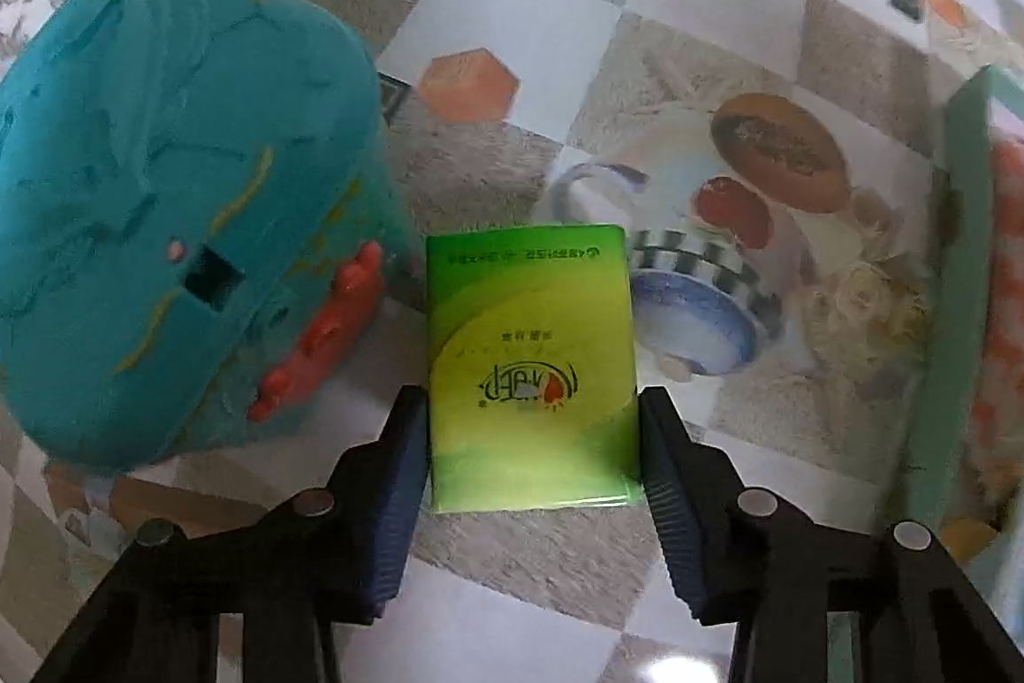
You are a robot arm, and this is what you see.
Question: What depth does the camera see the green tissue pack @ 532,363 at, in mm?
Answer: 114

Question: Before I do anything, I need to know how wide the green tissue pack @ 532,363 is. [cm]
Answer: 4

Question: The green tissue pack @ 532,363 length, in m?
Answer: 0.06

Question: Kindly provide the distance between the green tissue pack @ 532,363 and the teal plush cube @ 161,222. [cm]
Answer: 8

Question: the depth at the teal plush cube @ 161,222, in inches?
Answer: 2

